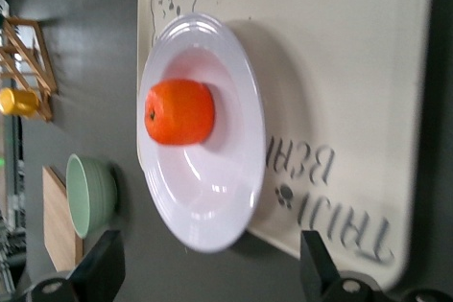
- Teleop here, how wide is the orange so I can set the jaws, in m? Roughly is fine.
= 0.07
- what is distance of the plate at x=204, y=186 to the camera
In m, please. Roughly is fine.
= 0.40
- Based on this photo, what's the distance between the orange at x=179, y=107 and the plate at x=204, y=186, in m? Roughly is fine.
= 0.10
